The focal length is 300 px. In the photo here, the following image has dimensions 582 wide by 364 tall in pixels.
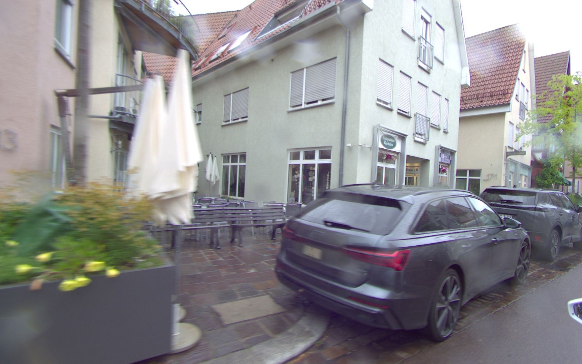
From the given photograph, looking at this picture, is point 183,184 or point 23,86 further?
point 23,86

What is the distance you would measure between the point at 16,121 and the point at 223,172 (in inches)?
408

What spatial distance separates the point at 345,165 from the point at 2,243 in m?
7.90

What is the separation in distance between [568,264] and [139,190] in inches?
329

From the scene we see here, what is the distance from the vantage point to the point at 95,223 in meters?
2.23

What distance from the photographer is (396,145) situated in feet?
34.7

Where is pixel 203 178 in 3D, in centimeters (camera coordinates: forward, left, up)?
(1596, 480, 31)

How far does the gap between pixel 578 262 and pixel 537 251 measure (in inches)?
49.3

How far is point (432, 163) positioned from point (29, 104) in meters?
12.9

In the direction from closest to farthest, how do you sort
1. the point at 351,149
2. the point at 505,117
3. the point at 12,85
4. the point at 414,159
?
1. the point at 12,85
2. the point at 351,149
3. the point at 414,159
4. the point at 505,117

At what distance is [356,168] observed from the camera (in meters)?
8.97

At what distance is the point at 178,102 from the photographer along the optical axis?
7.87ft

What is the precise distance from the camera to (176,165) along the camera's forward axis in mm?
2354

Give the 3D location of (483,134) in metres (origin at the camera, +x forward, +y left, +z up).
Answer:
(17.31, -11.06, 2.76)

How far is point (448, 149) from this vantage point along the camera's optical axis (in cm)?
1343

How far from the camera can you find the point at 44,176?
537 centimetres

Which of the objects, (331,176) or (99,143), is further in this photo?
(331,176)

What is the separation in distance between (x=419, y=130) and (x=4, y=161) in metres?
12.2

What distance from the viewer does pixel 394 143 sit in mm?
10521

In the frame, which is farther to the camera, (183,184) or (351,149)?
(351,149)

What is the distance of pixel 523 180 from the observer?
21779mm

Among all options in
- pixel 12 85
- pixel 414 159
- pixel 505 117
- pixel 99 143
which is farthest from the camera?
pixel 505 117

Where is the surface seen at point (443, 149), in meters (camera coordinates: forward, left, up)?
(13.05, -6.57, 1.48)
